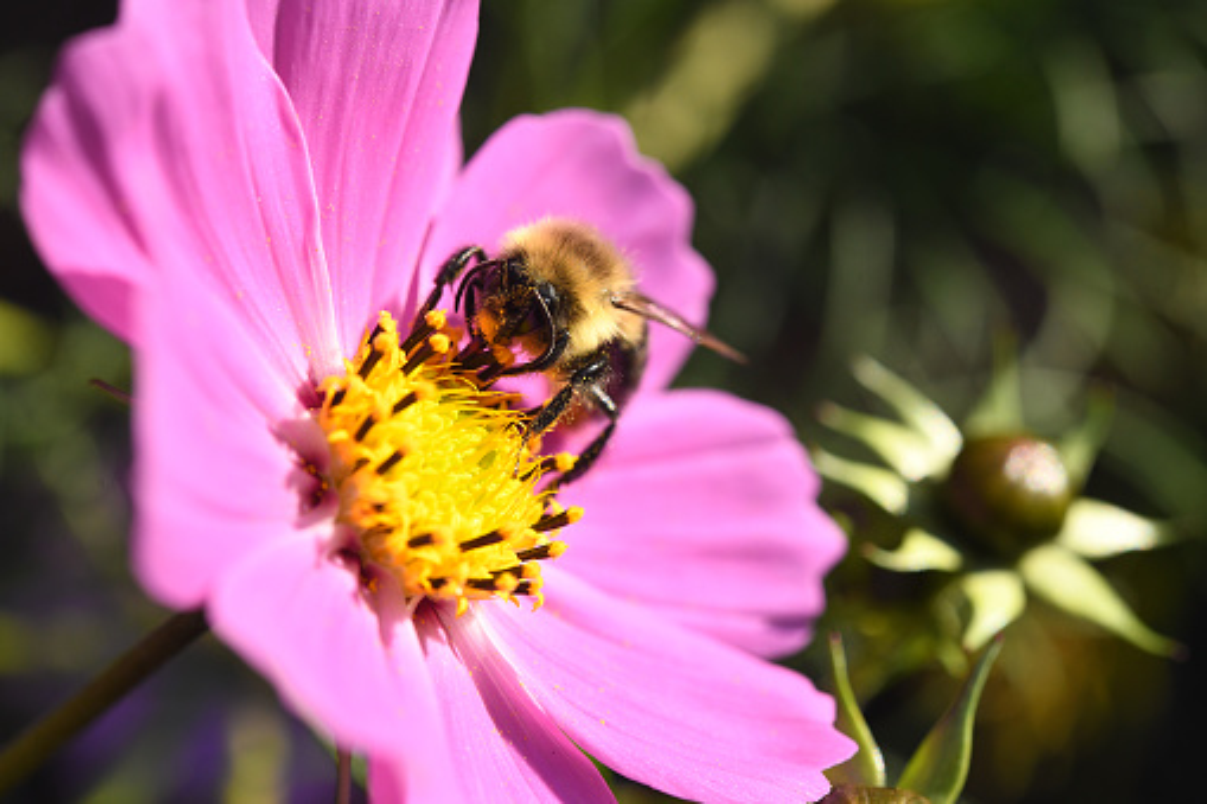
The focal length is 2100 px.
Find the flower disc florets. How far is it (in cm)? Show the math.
Position in the image: (437, 468)
Edge pixels: (371, 333), (506, 598)
Size in the image = √((506 − 371)² + (598 − 333)²) = 297 px
True size ≈ 1.7 cm
Depth = focal length × true size ÷ size in the image = 2100 × 1.7 ÷ 297 = 12.0 cm
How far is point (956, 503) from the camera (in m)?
0.14
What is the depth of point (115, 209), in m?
0.10
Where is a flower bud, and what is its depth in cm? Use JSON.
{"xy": [1008, 492], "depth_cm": 13.7}
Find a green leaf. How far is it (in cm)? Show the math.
Position in the image: (1089, 596)
Edge pixels: (1025, 556), (1179, 653)
Size in the image = √((1179 − 1025)² + (653 − 556)²) = 182 px
True size ≈ 1.2 cm
Depth = focal length × true size ÷ size in the image = 2100 × 1.2 ÷ 182 = 13.8 cm
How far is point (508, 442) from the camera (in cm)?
12.4
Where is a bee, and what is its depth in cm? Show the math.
Position in the image: (563, 321)
Edge pixels: (465, 247), (639, 380)
Size in the image = √((639 − 465)² + (380 − 247)²) = 219 px
True size ≈ 1.3 cm
Depth = focal length × true size ÷ size in the image = 2100 × 1.3 ÷ 219 = 12.5 cm
